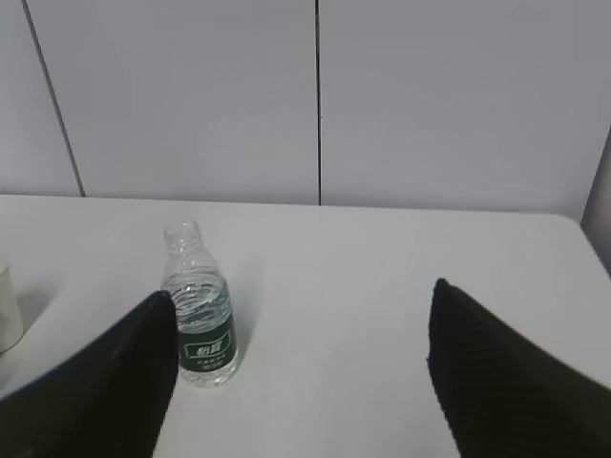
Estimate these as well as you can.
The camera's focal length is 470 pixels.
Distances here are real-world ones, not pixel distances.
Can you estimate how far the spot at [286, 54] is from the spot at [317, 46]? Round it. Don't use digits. Four centimetres.
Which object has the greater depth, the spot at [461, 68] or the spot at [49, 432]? The spot at [461, 68].
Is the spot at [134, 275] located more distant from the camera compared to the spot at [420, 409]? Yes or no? Yes.
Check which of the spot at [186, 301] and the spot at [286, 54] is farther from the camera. The spot at [286, 54].
